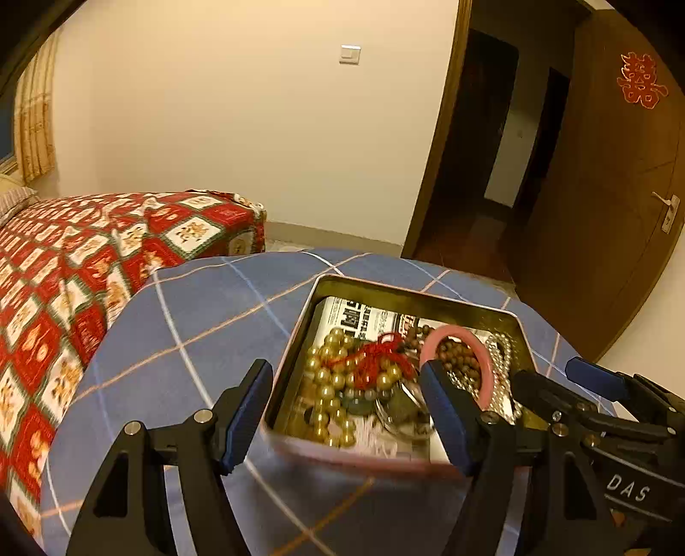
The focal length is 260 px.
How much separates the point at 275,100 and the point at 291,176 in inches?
16.20

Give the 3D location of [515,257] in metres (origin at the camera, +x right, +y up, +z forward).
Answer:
(1.149, 0.253, 1.496)

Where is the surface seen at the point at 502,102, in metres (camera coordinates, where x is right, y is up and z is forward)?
(1.640, 2.003, 1.821)

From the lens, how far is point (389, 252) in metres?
1.448

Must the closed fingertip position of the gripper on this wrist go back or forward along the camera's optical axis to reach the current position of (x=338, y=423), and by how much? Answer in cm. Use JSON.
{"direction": "forward", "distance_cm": 3.4}

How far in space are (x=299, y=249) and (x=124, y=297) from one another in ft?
4.076

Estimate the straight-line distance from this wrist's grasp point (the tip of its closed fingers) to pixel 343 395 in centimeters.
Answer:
5.1

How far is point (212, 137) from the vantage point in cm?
107.3

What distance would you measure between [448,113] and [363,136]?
41.7 centimetres

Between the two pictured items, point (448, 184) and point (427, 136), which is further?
point (448, 184)

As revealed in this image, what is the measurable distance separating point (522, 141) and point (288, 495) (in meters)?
3.308

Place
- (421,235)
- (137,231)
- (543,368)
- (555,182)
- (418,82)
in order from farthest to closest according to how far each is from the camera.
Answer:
(421,235) → (555,182) → (418,82) → (137,231) → (543,368)

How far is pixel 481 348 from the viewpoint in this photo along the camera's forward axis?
0.656ft

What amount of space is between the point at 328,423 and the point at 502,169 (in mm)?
3175

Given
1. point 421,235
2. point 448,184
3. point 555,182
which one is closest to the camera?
point 555,182

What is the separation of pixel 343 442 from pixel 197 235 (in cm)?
33.8

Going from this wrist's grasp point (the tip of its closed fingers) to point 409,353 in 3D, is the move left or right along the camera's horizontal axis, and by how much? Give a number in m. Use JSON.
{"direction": "right", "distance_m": 0.053}

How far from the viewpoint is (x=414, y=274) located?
309 millimetres

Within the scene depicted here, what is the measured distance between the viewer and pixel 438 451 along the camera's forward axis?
0.159m

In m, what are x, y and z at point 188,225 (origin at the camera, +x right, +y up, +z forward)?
(-0.247, 0.109, 0.352)

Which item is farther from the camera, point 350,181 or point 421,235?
point 421,235

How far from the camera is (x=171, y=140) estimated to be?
3.497 ft

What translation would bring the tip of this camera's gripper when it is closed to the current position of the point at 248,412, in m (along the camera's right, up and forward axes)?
(-0.034, -0.007, -0.048)

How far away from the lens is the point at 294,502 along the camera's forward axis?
0.124m

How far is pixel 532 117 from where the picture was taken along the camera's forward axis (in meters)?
1.818

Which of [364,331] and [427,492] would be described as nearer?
[427,492]

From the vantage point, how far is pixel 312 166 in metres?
1.170
